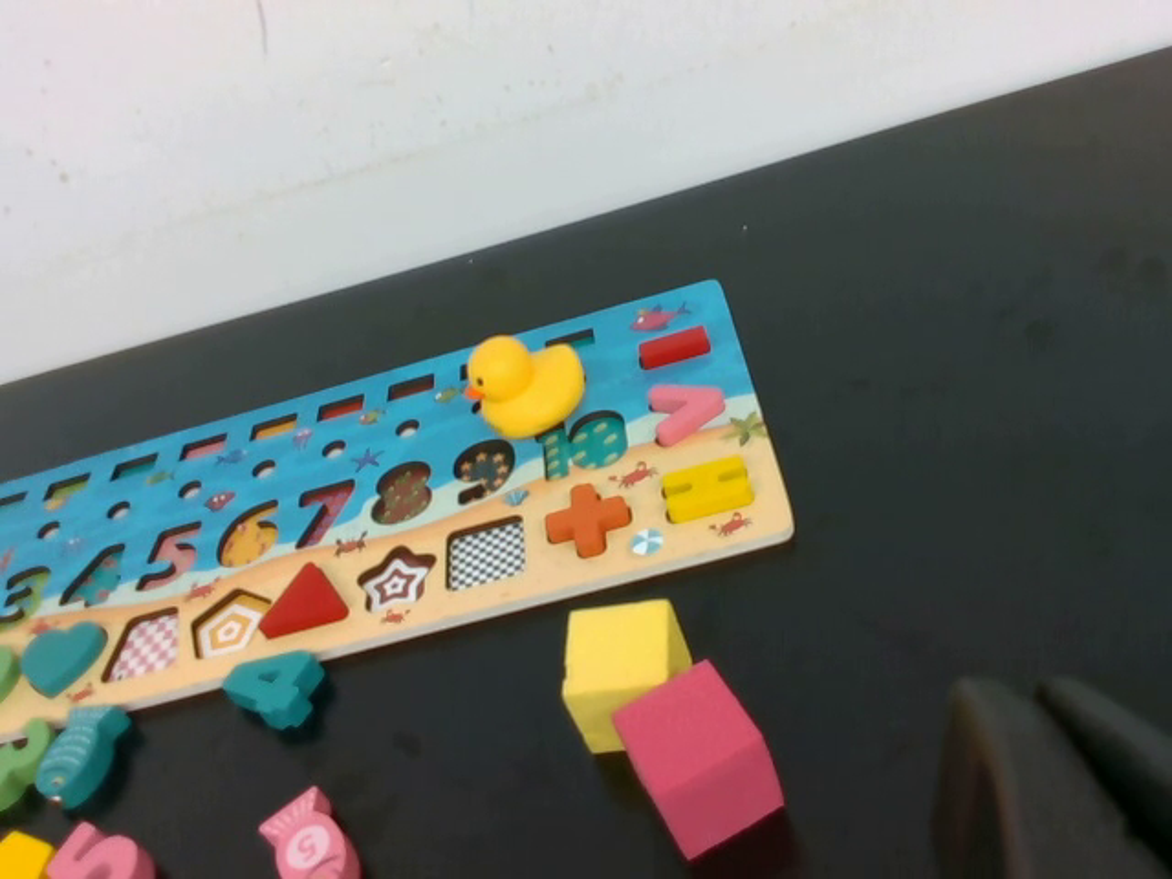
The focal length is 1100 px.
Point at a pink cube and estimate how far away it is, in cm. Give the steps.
Location: (700, 757)
Endpoints: (659, 687), (743, 831)
Apparent size = √((743 - 659)² + (831 - 687)²) = 167 px
Real size ≈ 4.6 cm
Depth = focal length × real size / apparent size = 1100 × 4.6 / 167 = 30.3 cm
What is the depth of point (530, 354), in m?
0.448
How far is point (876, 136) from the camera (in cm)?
56.4
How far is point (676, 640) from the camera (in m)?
0.333
